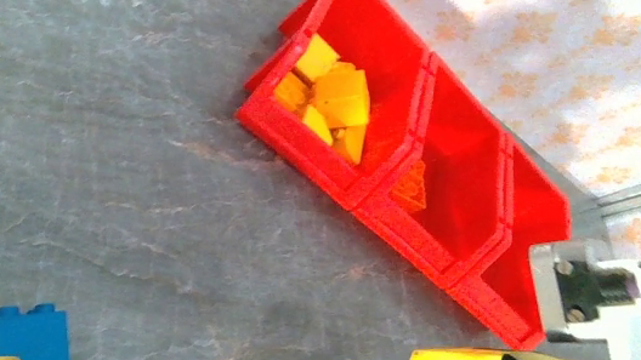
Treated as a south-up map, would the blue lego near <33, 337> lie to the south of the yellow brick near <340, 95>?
no

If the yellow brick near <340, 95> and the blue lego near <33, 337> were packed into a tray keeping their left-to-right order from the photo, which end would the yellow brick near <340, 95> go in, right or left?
right

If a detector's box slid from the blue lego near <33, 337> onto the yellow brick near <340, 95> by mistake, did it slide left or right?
right

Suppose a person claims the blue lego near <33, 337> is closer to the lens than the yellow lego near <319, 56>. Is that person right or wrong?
right

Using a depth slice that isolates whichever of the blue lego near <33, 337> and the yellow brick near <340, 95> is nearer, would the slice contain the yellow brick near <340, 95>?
no

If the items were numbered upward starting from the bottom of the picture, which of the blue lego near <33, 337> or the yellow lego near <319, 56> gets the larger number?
the yellow lego

